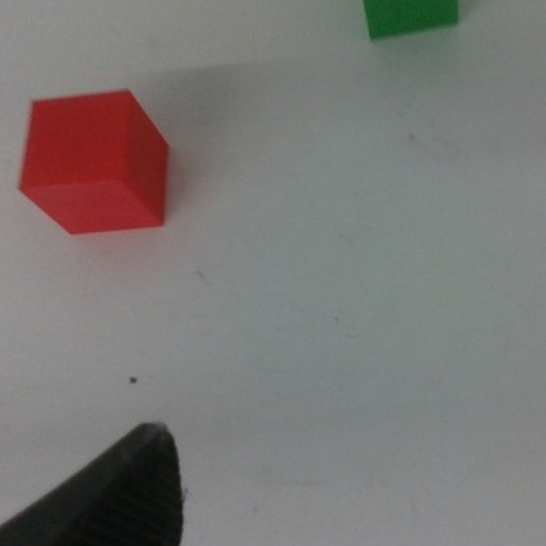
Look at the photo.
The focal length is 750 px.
If the red cube at <94, 161> and the green cube at <406, 10> traded places in a tray, with the green cube at <406, 10> moving to where the red cube at <94, 161> is, which way in the image would the green cube at <406, 10> move, left or right? Format: JSON -> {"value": "left"}
If I nudge the green cube at <406, 10> away from the red cube at <94, 161>, which way does it travel in the photo, right or left? Format: JSON -> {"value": "right"}
